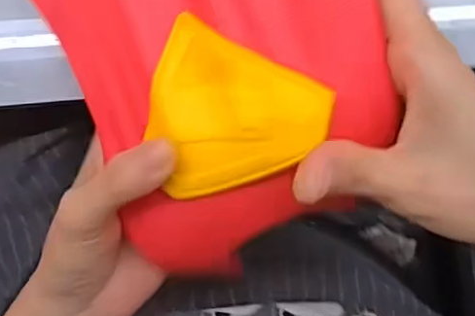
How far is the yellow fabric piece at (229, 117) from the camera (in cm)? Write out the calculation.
Opposite edges: (148, 109), (334, 107)
Real size ~ 7.6 cm
Size in the image = sqrt((334 - 148)**2 + (109 - 107)**2) = 186 px
Focal length ~ 600 px
Depth = focal length * real size / size in the image = 600 * 7.6 / 186 = 24.5 cm
